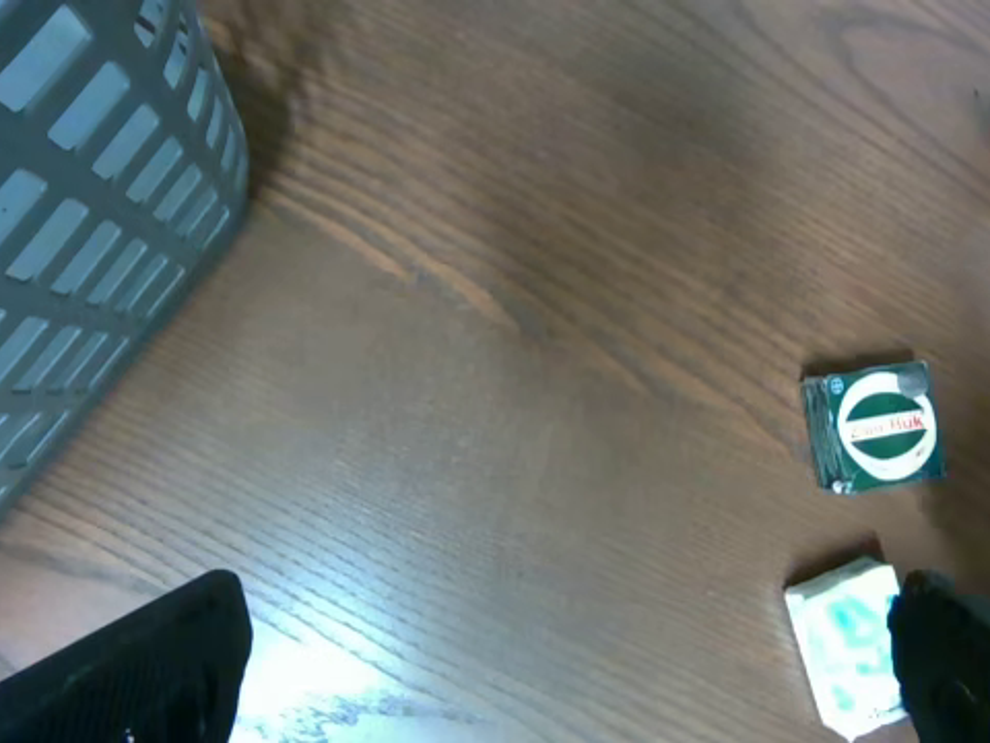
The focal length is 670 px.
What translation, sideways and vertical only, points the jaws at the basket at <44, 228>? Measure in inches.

Left: 5.6 in and up: 1.1 in

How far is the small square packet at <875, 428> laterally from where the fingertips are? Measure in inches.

Right: 6.4 in

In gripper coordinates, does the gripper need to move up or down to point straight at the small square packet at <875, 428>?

Down

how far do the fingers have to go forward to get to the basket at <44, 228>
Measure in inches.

Around 4.3 in

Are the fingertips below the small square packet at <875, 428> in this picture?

Yes

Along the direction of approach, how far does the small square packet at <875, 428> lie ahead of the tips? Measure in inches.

Around 9.0 in

